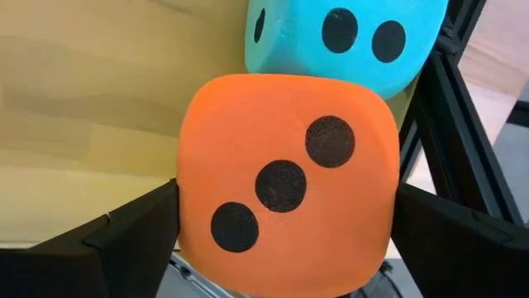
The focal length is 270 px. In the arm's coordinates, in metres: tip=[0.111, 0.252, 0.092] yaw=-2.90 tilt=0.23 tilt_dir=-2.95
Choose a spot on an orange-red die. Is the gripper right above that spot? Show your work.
Orange-red die: pixel (285, 178)
Where the gripper would land: (289, 193)
Offset right in the image ≈ -0.007 m
Offset up in the image ≈ 0.015 m
Image right, in the arm's axes = (cos(yaw), sin(yaw)) = (cos(-2.90), sin(-2.90)) = (-0.971, -0.239)
Image up, in the arm's axes = (-sin(yaw), cos(yaw)) = (0.239, -0.971)
Move = offset right * image right + offset up * image up = -0.007 * (-0.971, -0.239) + 0.015 * (0.239, -0.971) = (0.010, -0.013) m
Goal = tip + move = (0.111, 0.252) + (0.010, -0.013) = (0.121, 0.239) m
Distance to move = sqrt(0.010^2 + (-0.013)^2) = 0.016 m
Lined up (within 0.02 m)? 0.016 < 0.02, so yes
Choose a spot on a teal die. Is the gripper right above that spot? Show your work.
Teal die: pixel (355, 38)
Where the gripper would land: (289, 193)
Offset right in the image ≈ 0.034 m
Offset up in the image ≈ 0.059 m
Image right, in the arm's axes = (cos(yaw), sin(yaw)) = (cos(-2.90), sin(-2.90)) = (-0.971, -0.239)
Image up, in the arm's axes = (-sin(yaw), cos(yaw)) = (0.239, -0.971)
Move = offset right * image right + offset up * image up = 0.034 * (-0.971, -0.239) + 0.059 * (0.239, -0.971) = (-0.019, -0.065) m
Goal = tip + move = (0.111, 0.252) + (-0.019, -0.065) = (0.092, 0.187) m
Distance to move = sqrt((-0.019)^2 + (-0.065)^2) = 0.068 m
Lined up (within 0.02 m)? 0.068 >= 0.02, so no
